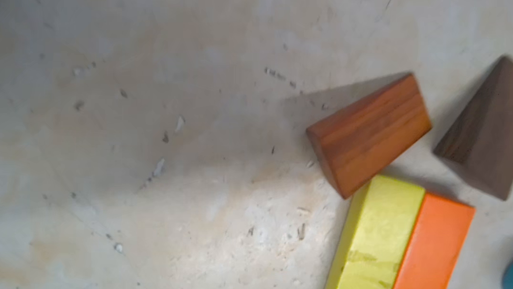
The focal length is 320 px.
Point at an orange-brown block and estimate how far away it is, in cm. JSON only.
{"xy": [360, 138], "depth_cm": 13.8}
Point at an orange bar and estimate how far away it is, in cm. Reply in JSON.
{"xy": [442, 222], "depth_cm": 15.6}
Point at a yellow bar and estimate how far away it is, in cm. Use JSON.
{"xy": [388, 200], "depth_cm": 15.1}
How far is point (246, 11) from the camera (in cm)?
14.3
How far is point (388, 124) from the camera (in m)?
0.144
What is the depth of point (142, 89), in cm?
14.3
